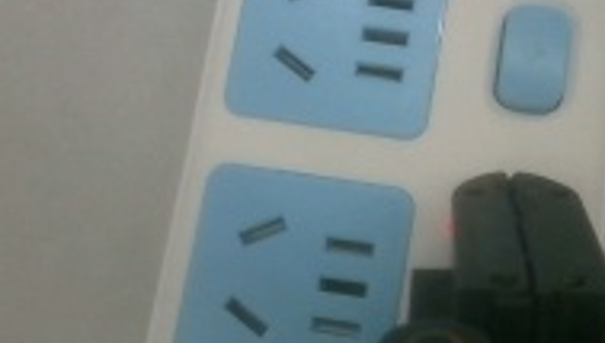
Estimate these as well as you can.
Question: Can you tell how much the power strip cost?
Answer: No, I can't tell its price from the photo.

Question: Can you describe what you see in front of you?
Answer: I see part of a white power strip with two light blue socket panels and a blue button beside the upper one. A dark object with a split down its middle reaches in at the lower right. A plain grey surface fills the left side.

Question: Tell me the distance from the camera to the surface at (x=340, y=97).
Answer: 0.117m

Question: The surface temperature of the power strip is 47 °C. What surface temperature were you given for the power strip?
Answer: 47 °C

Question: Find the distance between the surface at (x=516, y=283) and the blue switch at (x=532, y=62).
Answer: 0.049m

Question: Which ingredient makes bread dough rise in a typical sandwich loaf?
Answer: Yeast

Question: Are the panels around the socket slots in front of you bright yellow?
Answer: No, the panels around the socket slots are light blue.

